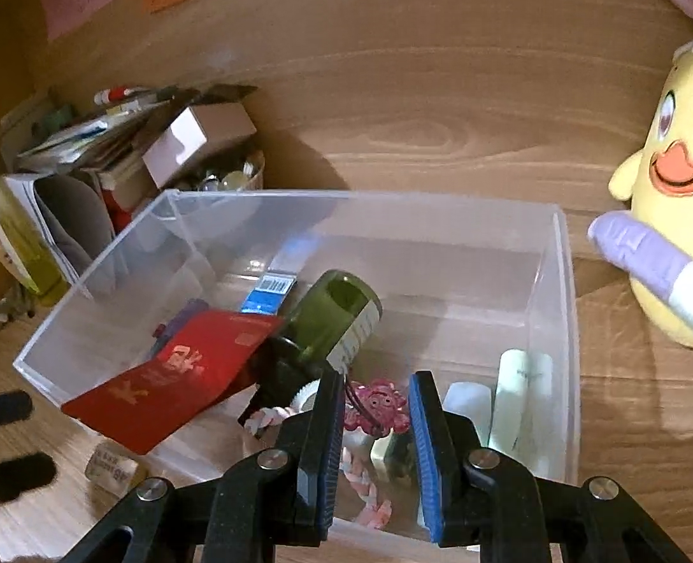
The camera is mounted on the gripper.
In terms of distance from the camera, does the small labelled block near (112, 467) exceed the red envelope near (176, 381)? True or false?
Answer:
true
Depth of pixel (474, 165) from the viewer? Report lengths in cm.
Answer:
28.7
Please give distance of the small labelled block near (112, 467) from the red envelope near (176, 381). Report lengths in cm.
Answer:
9.9
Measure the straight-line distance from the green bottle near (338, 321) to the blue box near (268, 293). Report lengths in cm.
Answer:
8.3
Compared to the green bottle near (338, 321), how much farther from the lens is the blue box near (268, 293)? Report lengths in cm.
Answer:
6.7
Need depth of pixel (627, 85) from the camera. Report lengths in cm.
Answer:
19.5
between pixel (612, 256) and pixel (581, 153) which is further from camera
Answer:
pixel (581, 153)
